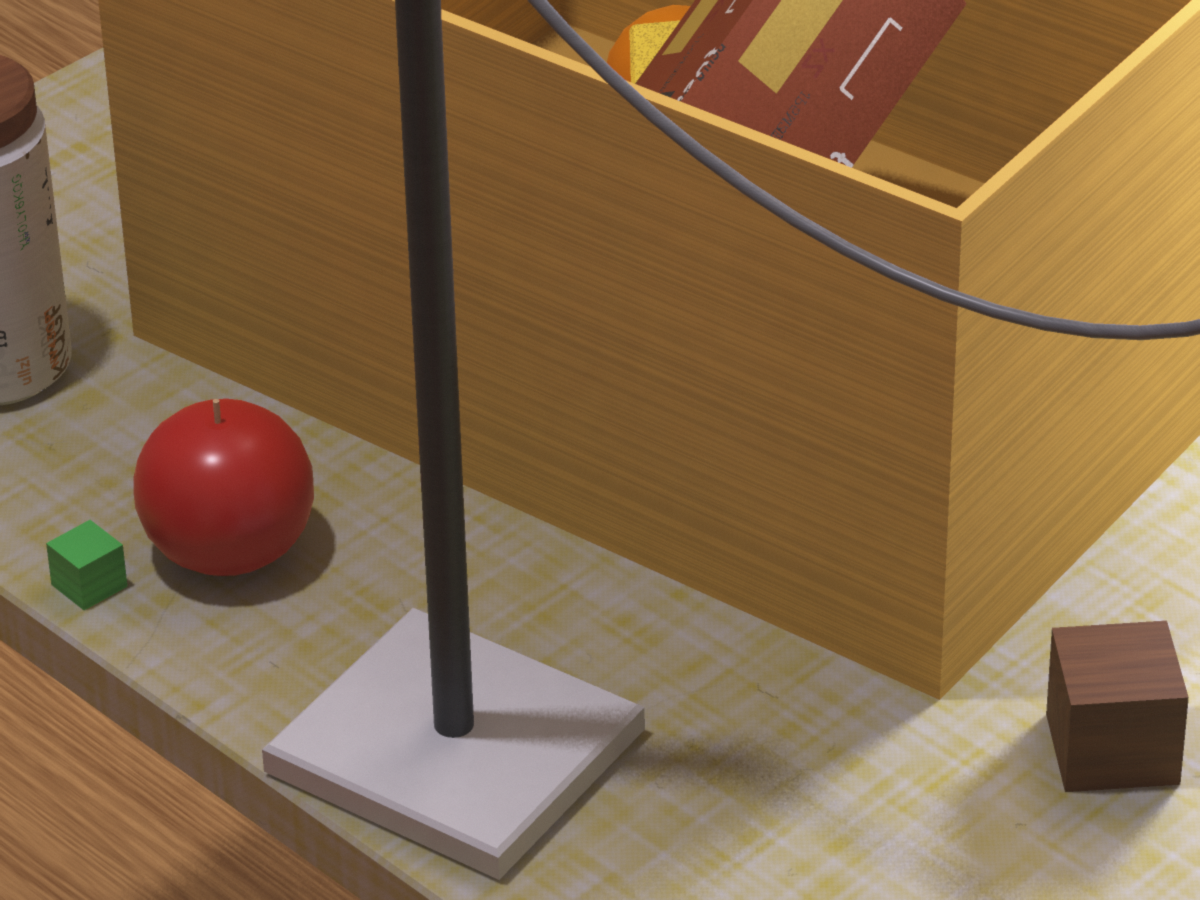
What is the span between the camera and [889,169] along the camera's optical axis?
1.85 m

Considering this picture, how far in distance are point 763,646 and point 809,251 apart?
0.599 feet

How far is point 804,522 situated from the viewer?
1577 millimetres

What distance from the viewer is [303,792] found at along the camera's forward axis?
1549 millimetres

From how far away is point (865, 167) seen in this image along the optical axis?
1.85 metres

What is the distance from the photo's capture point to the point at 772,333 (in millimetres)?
1533

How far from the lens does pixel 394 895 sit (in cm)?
152.4

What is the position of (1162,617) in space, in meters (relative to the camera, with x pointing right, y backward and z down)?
(0.216, -1.618, 0.064)

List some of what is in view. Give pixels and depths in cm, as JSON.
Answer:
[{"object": "cube", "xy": [87, 564], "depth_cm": 162.0}]

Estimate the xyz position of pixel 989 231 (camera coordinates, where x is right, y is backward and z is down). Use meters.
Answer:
(0.136, -1.468, -0.076)

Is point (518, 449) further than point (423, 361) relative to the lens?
Yes

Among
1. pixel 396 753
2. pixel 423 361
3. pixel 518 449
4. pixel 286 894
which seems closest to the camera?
pixel 423 361

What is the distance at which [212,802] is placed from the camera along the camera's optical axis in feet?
7.96

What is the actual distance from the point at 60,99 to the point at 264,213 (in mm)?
270

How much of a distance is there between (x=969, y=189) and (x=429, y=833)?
0.47 m

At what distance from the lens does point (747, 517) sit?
1.59 metres

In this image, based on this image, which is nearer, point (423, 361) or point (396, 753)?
point (423, 361)

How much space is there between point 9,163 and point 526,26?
34.3cm
